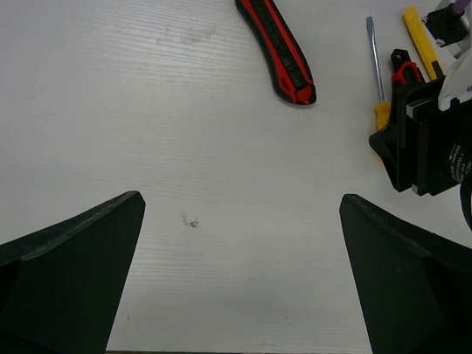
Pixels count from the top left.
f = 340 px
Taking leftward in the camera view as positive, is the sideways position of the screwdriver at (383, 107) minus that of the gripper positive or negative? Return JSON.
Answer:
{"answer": "negative"}
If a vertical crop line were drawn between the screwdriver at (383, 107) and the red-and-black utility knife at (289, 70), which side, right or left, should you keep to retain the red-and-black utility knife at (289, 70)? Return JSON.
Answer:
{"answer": "left"}
